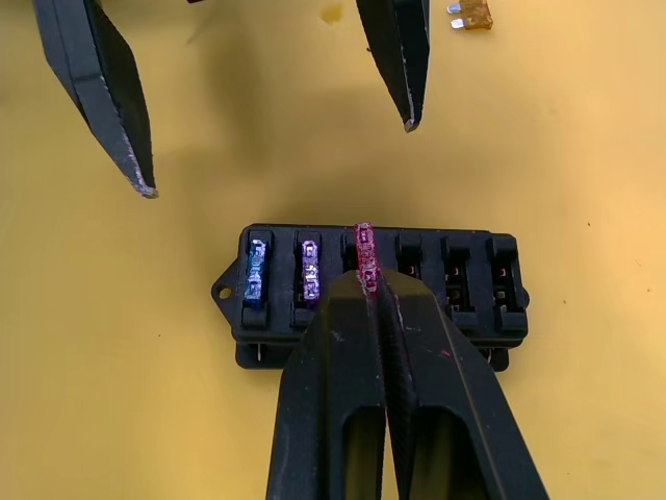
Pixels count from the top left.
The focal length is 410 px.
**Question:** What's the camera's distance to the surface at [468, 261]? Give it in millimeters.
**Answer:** 131 millimeters.

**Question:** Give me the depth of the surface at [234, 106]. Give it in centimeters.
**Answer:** 17 centimeters.

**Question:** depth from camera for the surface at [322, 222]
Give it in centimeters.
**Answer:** 16 centimeters.

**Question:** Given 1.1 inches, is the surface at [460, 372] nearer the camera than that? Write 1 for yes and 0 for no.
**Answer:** 0

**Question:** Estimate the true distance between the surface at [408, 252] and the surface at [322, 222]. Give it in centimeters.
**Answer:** 4 centimeters.

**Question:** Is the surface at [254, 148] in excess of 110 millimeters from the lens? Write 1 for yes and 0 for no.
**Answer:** 1

